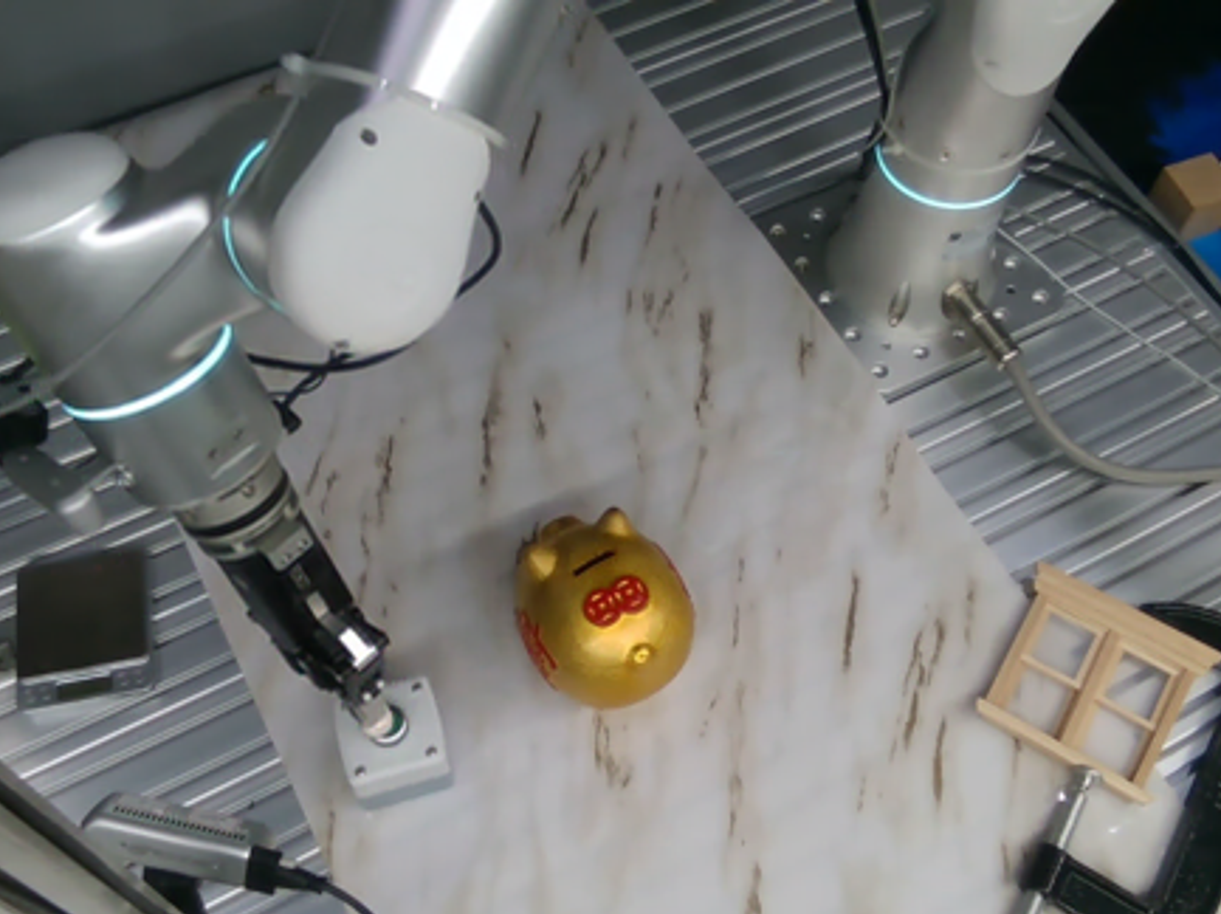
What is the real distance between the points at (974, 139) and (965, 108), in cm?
3.2
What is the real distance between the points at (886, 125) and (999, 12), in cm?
19.1
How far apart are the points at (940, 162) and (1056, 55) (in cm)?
12.4
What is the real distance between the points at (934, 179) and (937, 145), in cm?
3.6
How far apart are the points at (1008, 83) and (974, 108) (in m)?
0.033
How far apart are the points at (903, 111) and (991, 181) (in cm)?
9.4
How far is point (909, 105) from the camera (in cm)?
102.3
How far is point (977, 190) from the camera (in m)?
1.059
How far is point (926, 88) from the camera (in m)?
0.997
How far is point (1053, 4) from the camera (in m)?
0.887
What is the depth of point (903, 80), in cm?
102.3
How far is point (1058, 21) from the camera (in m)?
0.905
